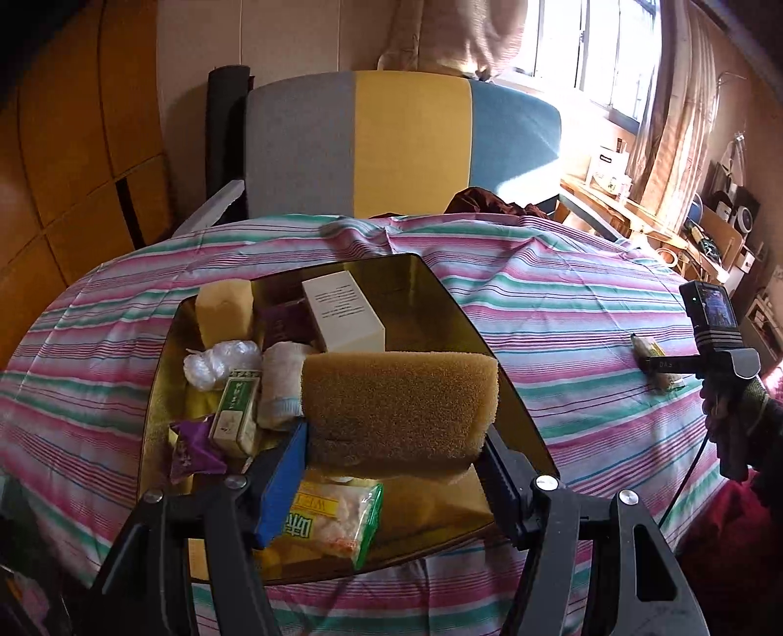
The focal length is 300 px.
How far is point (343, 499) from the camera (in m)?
0.167
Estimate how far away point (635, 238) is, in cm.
78.2
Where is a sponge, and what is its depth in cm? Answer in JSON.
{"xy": [390, 414], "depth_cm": 10.1}
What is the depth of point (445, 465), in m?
0.096
